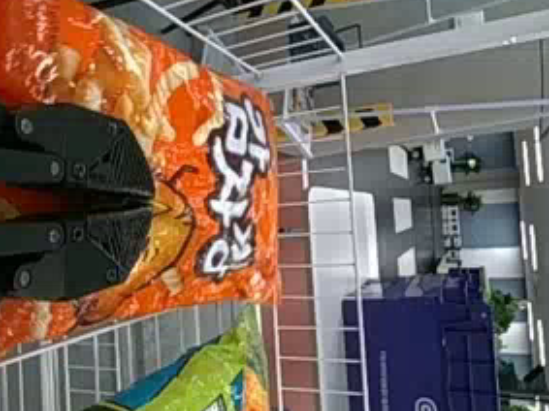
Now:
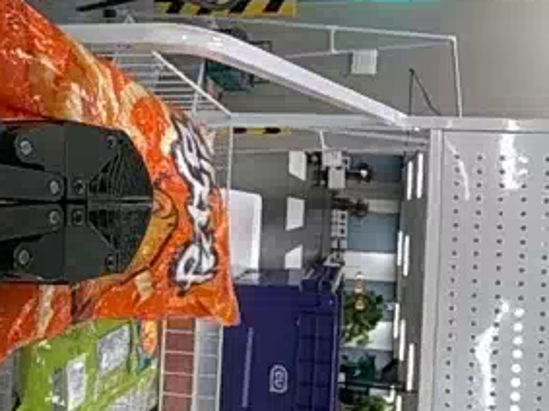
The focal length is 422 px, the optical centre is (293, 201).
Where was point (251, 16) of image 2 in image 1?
[334, 3]
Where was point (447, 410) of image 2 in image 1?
out of view
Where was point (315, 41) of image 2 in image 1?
[409, 13]
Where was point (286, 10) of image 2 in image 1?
out of view
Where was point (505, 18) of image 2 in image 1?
out of view
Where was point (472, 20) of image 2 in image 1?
out of view
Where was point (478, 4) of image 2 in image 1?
out of view
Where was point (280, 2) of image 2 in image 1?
out of view
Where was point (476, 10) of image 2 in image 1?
out of view
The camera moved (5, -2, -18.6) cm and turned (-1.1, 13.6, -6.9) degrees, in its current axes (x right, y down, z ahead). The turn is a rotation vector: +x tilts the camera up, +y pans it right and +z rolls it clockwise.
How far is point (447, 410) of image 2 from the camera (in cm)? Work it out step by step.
Same point in image 1: out of view, so can't triangulate
Depth by eye ≈ 48.0 cm
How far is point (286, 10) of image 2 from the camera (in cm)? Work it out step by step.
Same point in image 1: out of view, so can't triangulate
Depth by eye ≈ 222.4 cm
